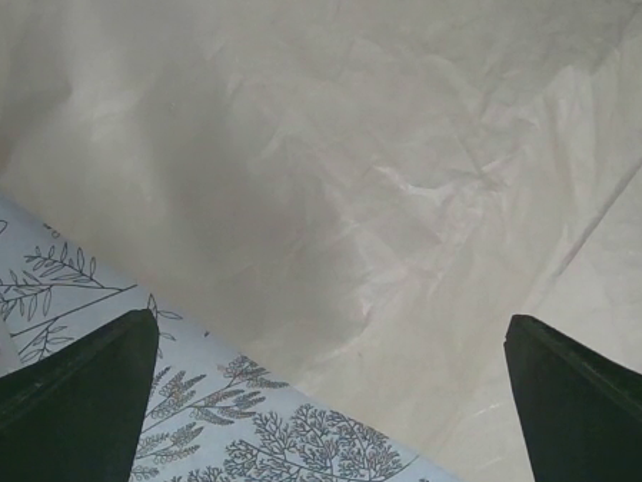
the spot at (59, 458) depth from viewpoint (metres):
0.099
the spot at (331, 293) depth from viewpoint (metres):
0.218
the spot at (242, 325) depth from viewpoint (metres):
0.211
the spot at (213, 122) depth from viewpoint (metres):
0.207
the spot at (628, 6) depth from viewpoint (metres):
0.260
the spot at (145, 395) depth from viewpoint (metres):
0.144
